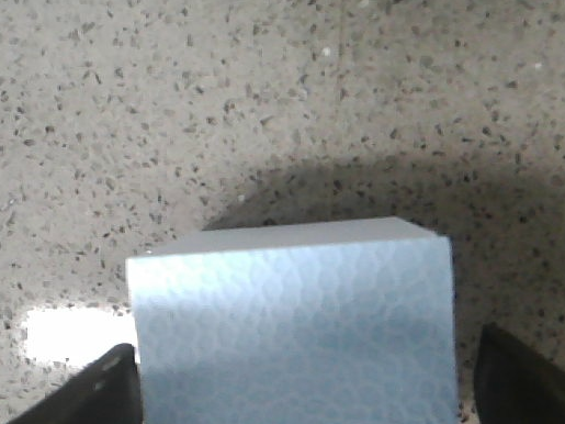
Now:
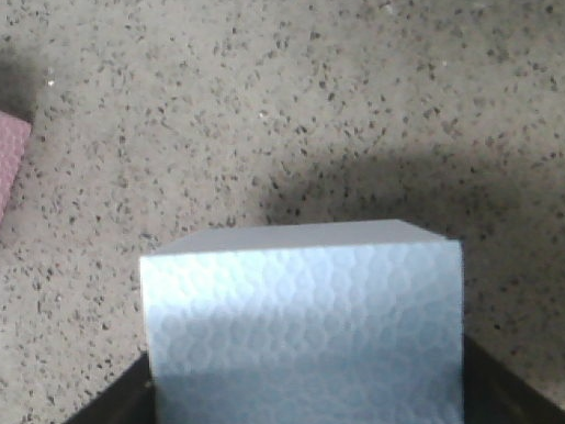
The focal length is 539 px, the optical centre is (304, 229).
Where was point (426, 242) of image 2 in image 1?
moved
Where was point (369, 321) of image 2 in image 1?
moved
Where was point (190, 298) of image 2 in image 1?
moved
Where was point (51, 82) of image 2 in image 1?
out of view
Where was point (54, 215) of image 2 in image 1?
out of view
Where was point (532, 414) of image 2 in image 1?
on the gripper
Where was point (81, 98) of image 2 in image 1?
out of view
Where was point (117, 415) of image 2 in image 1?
on the gripper
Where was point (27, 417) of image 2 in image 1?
out of view
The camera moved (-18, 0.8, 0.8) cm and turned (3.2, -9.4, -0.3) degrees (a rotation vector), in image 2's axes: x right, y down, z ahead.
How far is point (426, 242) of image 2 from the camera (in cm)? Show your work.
In image 1: it moved, so can't triangulate
Depth by eye ≈ 9.8 cm
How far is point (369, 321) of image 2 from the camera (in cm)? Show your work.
In image 1: it moved, so can't triangulate
Depth by eye ≈ 9.8 cm
